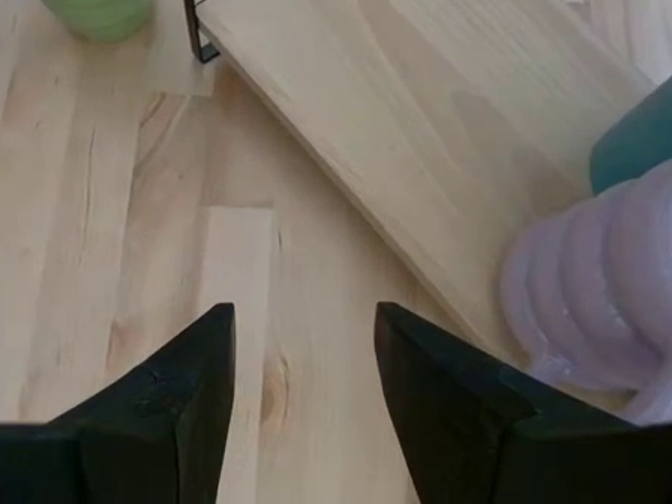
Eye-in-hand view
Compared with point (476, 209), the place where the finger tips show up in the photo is lower.
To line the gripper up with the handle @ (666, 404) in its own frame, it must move 2.0 inches down.
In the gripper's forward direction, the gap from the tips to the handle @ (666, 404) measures 1.2 inches.
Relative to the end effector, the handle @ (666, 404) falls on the right.
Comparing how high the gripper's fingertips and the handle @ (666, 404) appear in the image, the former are higher.
